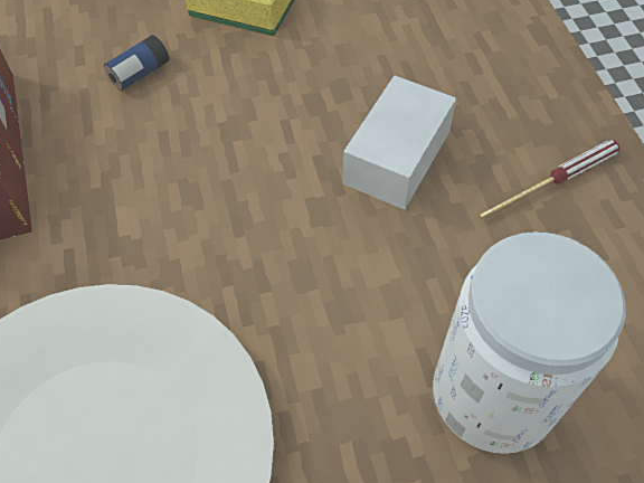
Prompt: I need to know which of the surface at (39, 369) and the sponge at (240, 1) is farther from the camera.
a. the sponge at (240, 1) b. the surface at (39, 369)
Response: a.

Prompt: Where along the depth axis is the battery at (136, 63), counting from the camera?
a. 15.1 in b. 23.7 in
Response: b.

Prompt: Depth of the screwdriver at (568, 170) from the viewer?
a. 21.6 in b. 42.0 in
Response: a.

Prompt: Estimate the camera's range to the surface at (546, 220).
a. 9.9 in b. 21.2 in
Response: b.

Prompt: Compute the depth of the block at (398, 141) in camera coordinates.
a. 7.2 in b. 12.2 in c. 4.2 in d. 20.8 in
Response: d.

